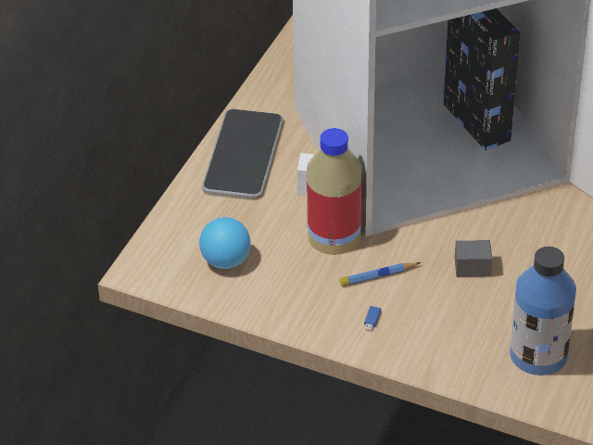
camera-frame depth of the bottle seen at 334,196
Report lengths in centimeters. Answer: 205 centimetres.
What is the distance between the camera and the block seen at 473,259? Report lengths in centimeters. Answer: 207 centimetres.
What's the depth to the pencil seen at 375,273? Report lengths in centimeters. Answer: 208 centimetres.
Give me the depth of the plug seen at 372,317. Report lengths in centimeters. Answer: 204 centimetres.
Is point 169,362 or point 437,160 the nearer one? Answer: Point 437,160.
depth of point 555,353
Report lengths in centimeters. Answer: 196 centimetres.
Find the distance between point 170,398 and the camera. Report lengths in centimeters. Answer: 307 centimetres.
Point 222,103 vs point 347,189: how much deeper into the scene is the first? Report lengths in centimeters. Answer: 87 centimetres.
